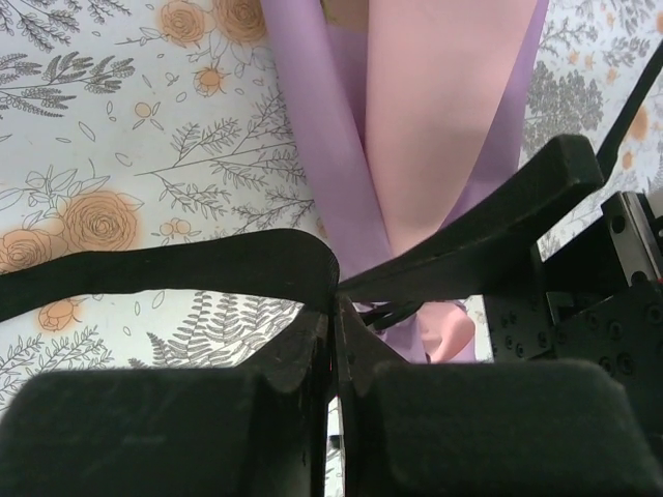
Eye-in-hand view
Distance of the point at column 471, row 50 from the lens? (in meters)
Somewhere near 0.197 m.

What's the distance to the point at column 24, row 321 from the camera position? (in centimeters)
The depth is 23.1 cm.

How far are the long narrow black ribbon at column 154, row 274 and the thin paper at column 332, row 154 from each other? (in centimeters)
It comes to 13.6 cm.

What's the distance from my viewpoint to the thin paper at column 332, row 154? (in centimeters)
The depth is 25.3 cm.

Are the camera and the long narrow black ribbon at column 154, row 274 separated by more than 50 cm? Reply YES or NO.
NO

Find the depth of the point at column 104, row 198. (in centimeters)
I'd say 24.7 cm.

